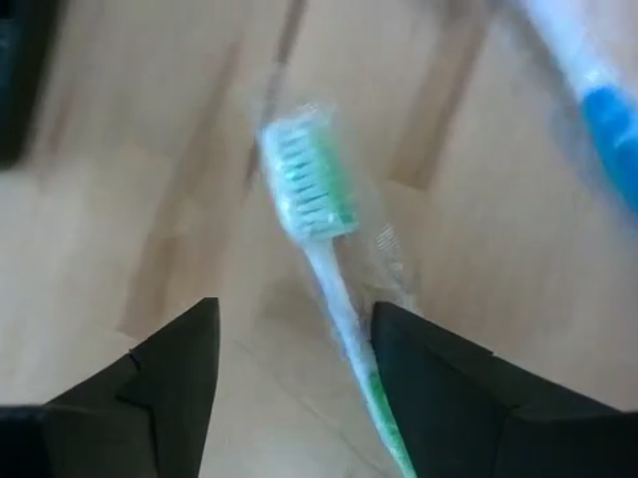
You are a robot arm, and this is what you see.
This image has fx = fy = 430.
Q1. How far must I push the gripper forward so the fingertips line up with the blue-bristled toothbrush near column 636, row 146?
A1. 6 mm

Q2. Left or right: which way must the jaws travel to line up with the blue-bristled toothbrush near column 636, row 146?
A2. Right

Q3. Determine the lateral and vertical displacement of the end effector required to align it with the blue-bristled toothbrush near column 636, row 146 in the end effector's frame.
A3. 79 mm right; 42 mm up

